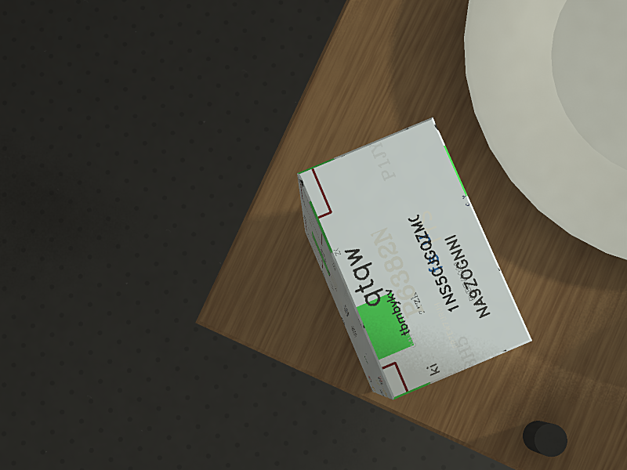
Please estimate how far the cap located at (545, 438) lies from the box located at (407, 262). Report lengths in centimetres.
Answer: Roughly 17.2 cm in a straight line.
Depth to the cap located at (545, 438), please. Report lengths in centimetres.
Answer: I'd say 51.3 cm.
What's the camera's distance to point (147, 173) in centimetres?
Answer: 135.7 cm.
